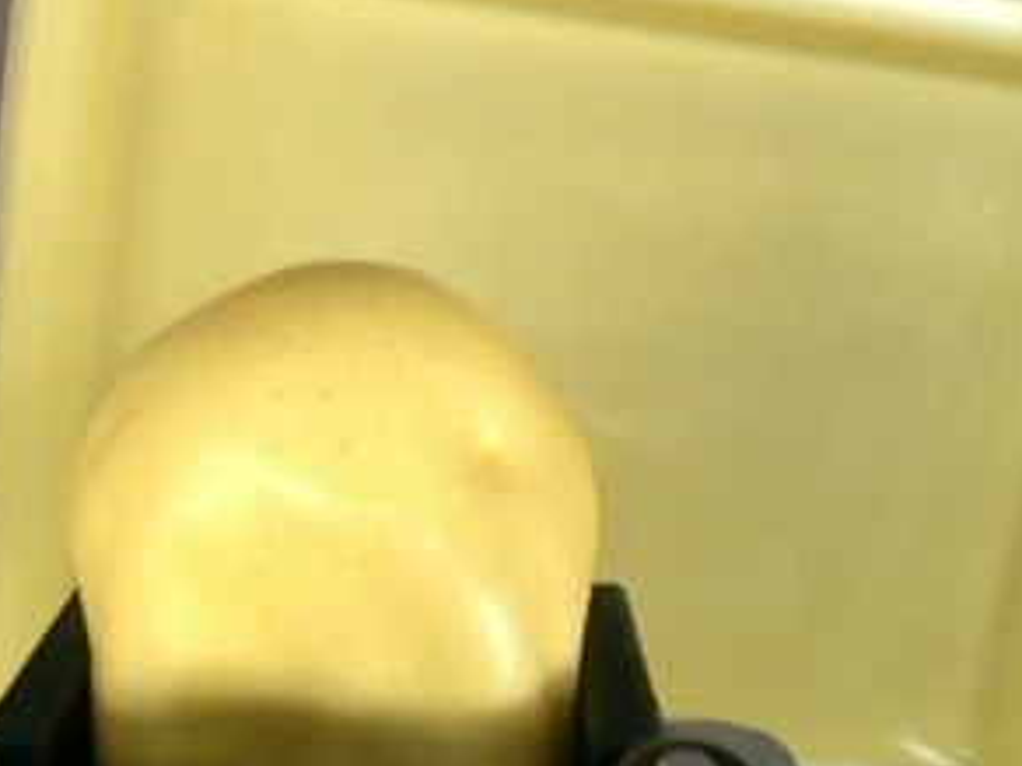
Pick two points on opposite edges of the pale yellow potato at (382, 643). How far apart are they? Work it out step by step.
Real span ~ 4.7 cm
Opposite edges: (92, 643), (579, 643)
Span in pixels = 579 - 92 = 487 px
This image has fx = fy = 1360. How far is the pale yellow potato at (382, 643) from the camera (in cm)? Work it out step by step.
Distance from the camera = focal length * real span / span in pixels = 1360 * 4.7 / 487 = 13.1 cm
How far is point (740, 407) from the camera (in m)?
0.376
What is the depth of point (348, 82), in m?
0.339
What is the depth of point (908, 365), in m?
0.381
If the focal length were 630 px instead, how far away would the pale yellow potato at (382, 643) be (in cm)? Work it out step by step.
Distance from the camera = focal length * real span / span in pixels = 630 * 4.7 / 487 = 6.1 cm
